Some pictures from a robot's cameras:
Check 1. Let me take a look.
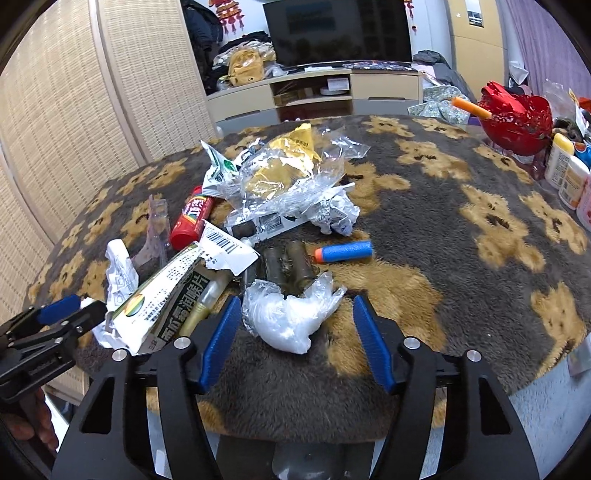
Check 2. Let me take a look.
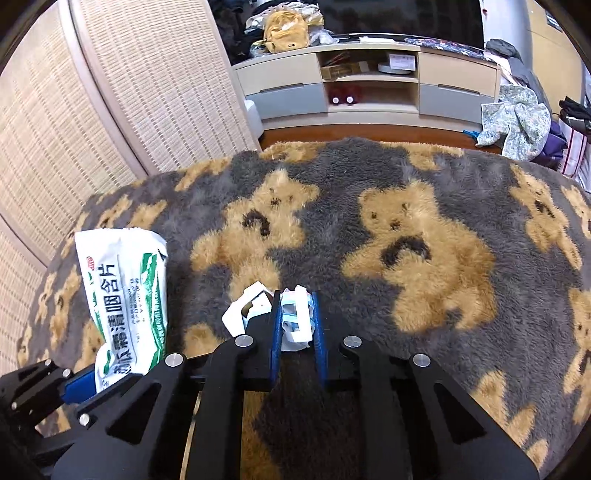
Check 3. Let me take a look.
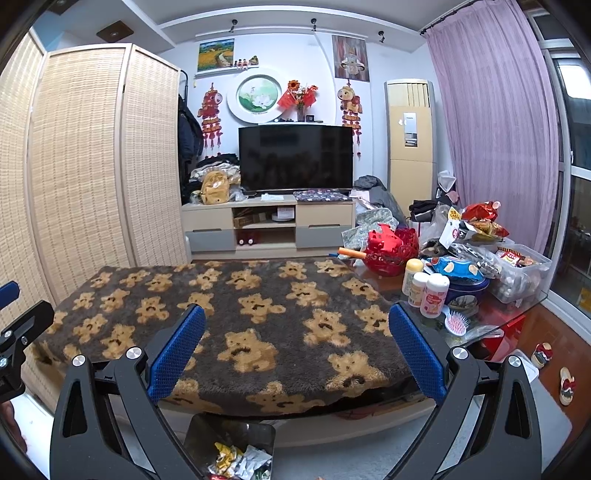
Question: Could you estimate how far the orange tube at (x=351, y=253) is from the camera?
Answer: approximately 718 mm

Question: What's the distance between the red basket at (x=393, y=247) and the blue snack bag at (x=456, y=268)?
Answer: approximately 242 mm

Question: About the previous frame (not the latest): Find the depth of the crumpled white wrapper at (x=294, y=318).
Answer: approximately 107 mm

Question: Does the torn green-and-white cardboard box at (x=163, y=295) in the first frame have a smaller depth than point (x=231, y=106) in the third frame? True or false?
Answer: true

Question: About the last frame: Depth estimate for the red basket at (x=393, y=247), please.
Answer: approximately 684 mm

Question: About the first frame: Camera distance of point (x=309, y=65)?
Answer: approximately 1308 mm

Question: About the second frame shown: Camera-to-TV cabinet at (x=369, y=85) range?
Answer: approximately 979 mm

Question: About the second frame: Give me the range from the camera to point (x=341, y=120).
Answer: approximately 1129 mm

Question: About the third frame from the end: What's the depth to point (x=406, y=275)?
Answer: approximately 152 mm

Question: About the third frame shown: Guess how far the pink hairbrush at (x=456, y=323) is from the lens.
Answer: approximately 416 mm

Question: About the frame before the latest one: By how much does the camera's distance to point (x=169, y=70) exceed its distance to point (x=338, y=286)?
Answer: approximately 307 mm

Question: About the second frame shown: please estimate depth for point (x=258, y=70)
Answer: approximately 967 mm

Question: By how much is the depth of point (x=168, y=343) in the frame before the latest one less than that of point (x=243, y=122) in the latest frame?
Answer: 1865 mm

